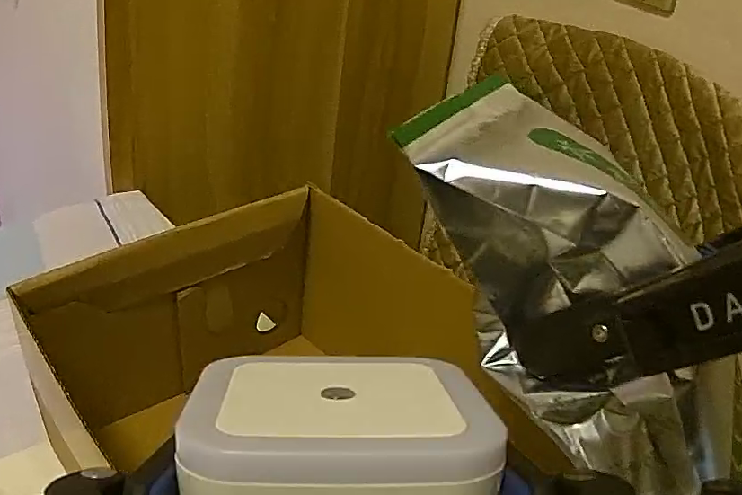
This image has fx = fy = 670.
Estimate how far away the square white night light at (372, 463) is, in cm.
11.6
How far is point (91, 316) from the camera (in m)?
0.366
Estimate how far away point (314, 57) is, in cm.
75.3
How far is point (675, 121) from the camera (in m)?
0.623
